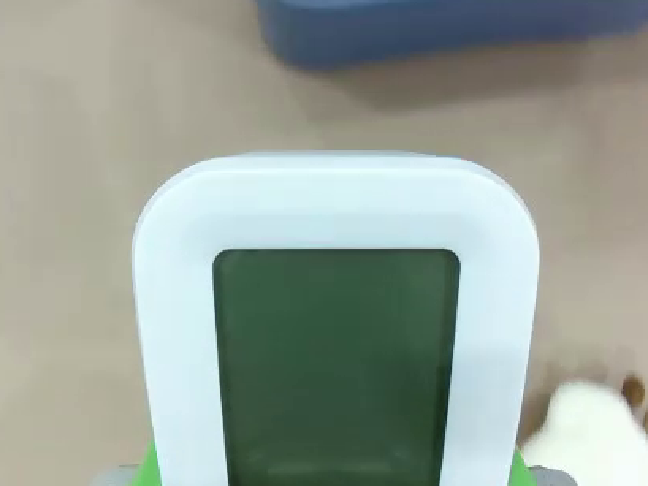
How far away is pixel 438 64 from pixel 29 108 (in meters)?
0.242

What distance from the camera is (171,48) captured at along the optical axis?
31.2cm

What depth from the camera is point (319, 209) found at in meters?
0.087

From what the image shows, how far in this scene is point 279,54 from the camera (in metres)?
0.305

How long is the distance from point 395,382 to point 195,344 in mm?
34

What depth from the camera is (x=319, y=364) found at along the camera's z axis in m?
0.093

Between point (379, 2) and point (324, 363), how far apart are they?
17.9 centimetres

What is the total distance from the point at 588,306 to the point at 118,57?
1.021 feet

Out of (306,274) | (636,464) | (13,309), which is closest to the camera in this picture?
(306,274)

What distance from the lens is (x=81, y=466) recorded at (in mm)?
293

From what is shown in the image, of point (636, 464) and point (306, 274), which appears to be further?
point (636, 464)

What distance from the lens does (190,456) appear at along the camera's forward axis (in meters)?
0.096

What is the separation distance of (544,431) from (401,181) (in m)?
0.248

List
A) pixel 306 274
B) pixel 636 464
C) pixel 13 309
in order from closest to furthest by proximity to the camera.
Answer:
pixel 306 274 → pixel 636 464 → pixel 13 309

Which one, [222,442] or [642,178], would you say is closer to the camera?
[222,442]

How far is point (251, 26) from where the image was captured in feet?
1.034

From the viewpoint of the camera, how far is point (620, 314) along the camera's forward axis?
1.026 feet

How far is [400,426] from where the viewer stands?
0.314 feet

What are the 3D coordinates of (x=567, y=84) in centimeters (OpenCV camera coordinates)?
(14.9, -9.8, 32.1)

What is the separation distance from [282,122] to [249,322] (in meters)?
0.235

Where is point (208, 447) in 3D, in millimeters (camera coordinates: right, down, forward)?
(-20, 36, 95)

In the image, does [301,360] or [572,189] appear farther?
[572,189]

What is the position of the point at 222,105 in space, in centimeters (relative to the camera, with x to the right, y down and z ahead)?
(-5.6, -7.7, 31.1)
